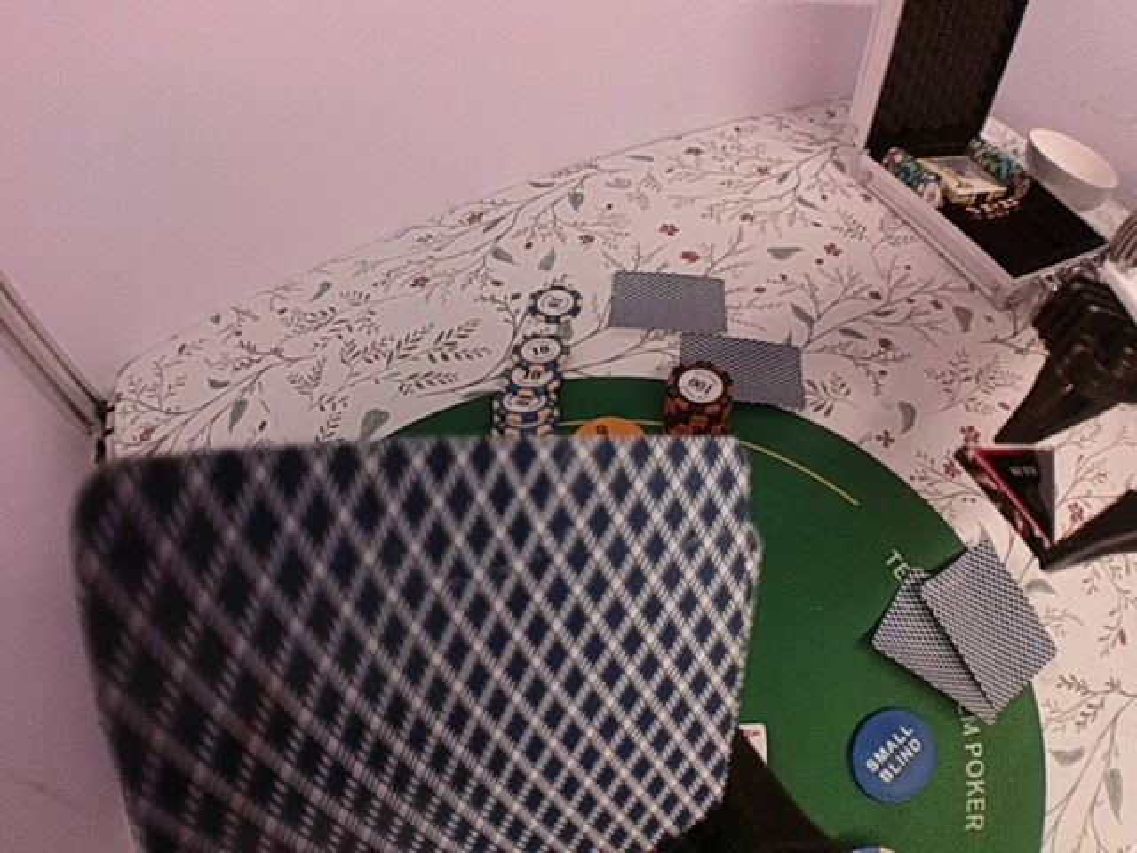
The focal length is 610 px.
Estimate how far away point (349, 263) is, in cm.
50.4
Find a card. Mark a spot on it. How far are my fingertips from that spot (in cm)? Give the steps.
Where the fingertips would meet: pixel (565, 724), depth ≈ 9.4 cm
Card: pixel (649, 301), depth ≈ 43.9 cm
Ahead = object depth − fingertip depth = 43.9 − 9.4 = 34.5 cm
Right of the fingertips ≈ 6.3 cm
Down from the fingertips ≈ -13.8 cm
Total distance = √(ahead² + right² + down²) = √(34.5² + 6.3² + (-13.8)²) = 37.7 cm
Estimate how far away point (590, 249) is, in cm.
48.2
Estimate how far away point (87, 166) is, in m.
0.333
